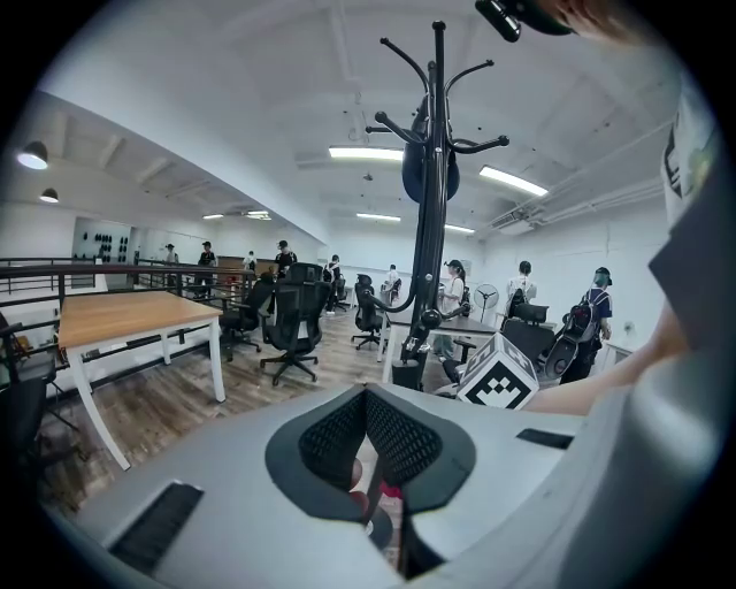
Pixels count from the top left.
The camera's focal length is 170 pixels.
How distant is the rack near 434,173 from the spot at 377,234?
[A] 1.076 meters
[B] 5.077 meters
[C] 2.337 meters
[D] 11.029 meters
B
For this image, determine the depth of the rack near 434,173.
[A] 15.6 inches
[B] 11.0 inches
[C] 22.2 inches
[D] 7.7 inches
B
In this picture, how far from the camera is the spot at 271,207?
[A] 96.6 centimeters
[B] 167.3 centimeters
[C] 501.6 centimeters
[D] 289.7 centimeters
D
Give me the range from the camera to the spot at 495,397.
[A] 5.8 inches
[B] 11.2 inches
A
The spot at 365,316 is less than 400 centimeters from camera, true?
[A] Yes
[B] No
A
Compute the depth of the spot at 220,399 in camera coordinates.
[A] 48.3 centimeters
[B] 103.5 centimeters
B
